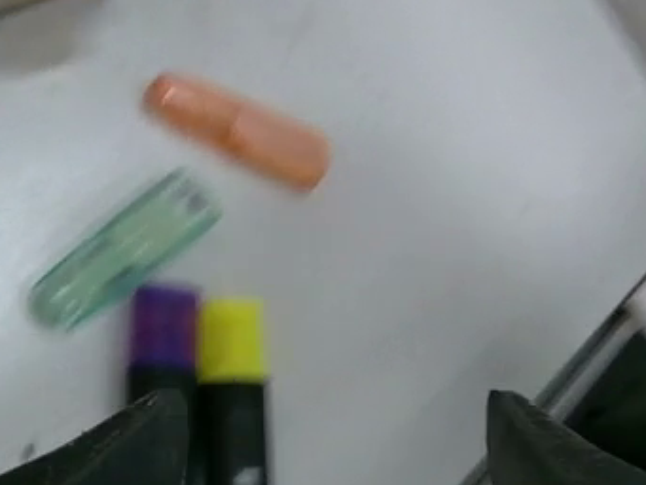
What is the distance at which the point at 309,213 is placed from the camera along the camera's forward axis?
13.90 inches

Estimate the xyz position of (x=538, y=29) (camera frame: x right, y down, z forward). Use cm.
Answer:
(14.9, -14.6, 52.2)

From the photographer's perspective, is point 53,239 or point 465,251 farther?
point 465,251

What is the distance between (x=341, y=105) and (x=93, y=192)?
145 mm

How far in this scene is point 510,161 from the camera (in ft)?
1.47

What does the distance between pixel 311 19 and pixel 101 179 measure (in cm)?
15.9

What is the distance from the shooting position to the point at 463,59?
46.3 centimetres

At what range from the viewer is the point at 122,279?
282 mm

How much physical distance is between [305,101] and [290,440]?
0.561 ft

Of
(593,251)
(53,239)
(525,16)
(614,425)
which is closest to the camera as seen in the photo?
(53,239)

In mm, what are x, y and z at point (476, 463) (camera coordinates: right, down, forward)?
(74, 106, 345)

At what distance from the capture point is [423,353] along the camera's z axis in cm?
35.5

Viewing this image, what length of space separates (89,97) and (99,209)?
0.05 m

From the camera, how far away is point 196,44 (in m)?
0.36

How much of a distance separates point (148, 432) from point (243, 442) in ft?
0.50

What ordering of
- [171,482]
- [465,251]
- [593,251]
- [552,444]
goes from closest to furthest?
[552,444]
[171,482]
[465,251]
[593,251]

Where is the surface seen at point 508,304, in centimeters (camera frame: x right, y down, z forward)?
(10.1, 3.4, 40.0)

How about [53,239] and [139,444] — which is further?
[53,239]

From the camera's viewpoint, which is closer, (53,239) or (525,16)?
(53,239)

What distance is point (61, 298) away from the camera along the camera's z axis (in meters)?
0.27

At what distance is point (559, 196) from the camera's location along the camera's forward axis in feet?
1.51

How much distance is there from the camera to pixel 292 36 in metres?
0.39

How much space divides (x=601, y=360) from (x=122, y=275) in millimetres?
279
